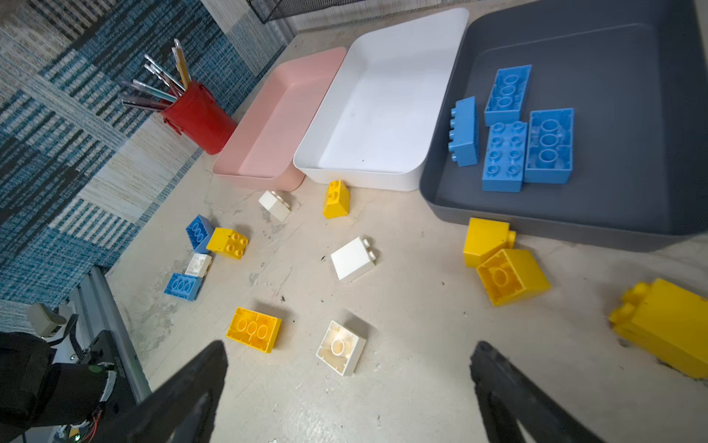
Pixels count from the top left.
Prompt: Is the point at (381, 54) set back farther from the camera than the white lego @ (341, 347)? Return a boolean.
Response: true

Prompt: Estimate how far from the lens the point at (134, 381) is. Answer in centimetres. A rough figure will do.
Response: 34

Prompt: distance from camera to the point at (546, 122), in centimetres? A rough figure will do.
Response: 23

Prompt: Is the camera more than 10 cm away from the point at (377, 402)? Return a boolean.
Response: true

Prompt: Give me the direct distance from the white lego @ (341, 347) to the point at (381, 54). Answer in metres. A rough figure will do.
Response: 0.44

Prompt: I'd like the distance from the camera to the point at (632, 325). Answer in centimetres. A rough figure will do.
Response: 15

